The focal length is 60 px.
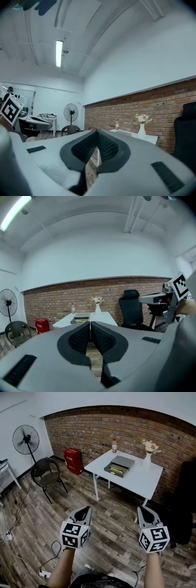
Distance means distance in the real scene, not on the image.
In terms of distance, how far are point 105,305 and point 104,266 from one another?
738mm

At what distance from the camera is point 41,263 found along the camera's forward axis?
994 mm

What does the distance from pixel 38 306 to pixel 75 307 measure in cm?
117.0

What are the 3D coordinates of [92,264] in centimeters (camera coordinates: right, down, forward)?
(-8.8, -55.9, 102.6)

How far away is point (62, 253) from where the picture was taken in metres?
1.02

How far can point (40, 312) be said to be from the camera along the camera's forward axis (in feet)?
3.57

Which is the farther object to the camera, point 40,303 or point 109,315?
point 40,303

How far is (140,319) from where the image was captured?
0.95 meters

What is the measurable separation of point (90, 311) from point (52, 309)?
3.075ft

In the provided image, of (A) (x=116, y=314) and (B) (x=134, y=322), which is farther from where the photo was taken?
(A) (x=116, y=314)

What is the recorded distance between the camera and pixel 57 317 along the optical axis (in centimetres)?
110.3

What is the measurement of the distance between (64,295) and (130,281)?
4.800 ft

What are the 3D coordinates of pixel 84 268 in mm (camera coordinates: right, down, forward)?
(-249, -487, 1021)

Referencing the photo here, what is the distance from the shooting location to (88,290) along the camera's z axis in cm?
115.2

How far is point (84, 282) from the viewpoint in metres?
1.16

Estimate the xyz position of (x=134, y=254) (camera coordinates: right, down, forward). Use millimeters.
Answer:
(844, -855, 1051)

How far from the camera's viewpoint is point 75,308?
1128mm

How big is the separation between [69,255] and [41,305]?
1.47m

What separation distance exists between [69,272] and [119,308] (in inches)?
48.37

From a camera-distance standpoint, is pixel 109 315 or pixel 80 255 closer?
pixel 109 315

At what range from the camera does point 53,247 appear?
1012 mm
